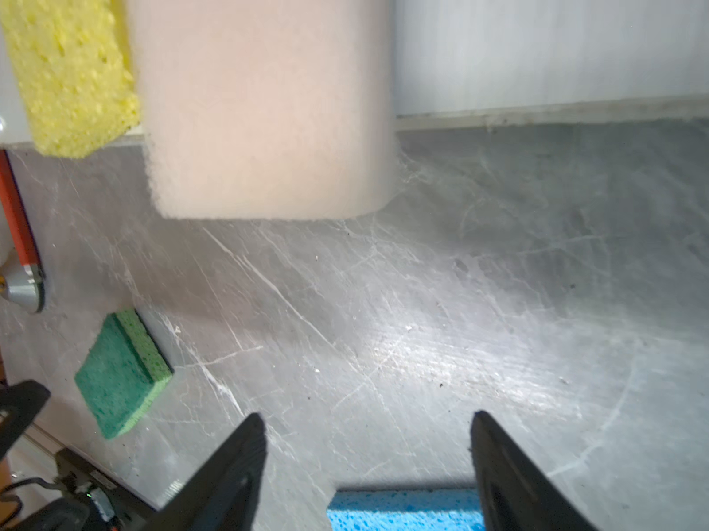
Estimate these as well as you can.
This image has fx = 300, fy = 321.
What's the camera depth reading for point x=122, y=384? Answer: 278 mm.
Tell me the distance between point x=253, y=309 and point x=242, y=165. Answer: 145 mm.
I'd like the distance from the camera to point x=357, y=405. Answer: 190 mm.
Find the depth of point x=242, y=165. Answer: 89 mm.
How far is point x=442, y=25 from where the picture was taken? Answer: 74 mm.
Not the pixel distance, the real one: how far is point x=122, y=384 from point x=625, y=17? Answer: 373 mm.
